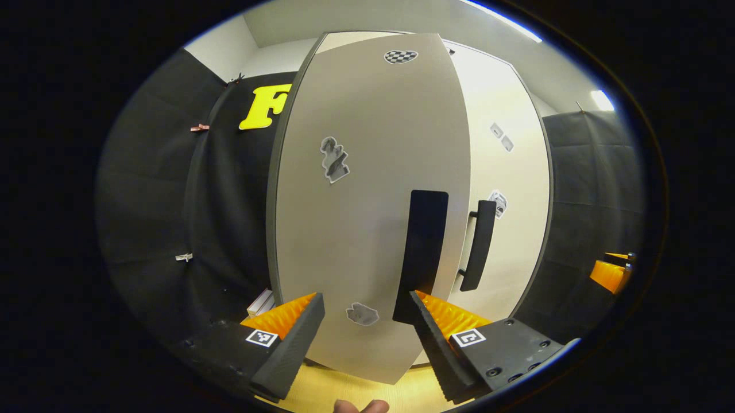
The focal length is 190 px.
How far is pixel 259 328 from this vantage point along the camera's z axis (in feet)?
0.248

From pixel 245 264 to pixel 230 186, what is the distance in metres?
0.436

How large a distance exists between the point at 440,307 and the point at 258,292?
0.975 m

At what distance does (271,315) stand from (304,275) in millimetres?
139

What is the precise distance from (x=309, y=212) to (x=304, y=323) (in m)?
0.155

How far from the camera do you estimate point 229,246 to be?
698mm

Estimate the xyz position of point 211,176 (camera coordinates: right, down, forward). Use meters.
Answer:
(-0.774, -0.186, 0.656)

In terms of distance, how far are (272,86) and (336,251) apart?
1.100 metres

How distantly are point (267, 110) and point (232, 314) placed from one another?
130.4cm

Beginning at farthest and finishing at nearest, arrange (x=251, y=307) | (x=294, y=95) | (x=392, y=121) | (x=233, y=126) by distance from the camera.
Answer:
(x=233, y=126) → (x=251, y=307) → (x=294, y=95) → (x=392, y=121)

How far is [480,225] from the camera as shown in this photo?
18.6 centimetres

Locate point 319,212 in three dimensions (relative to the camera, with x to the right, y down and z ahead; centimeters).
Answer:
(-5.7, 0.4, 21.7)

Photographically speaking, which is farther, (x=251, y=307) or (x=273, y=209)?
(x=251, y=307)

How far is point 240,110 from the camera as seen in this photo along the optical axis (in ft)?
2.221

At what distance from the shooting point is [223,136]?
66.2 cm

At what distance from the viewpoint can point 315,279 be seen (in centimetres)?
22.4

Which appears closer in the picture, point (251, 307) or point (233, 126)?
point (251, 307)

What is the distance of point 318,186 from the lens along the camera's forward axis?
0.711 ft

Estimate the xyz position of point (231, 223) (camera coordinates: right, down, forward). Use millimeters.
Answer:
(-642, 76, 702)

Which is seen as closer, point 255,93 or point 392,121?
point 392,121

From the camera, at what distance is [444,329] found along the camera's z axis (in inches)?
3.16

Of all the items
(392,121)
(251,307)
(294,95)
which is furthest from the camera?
(251,307)

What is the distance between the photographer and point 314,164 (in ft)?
0.712
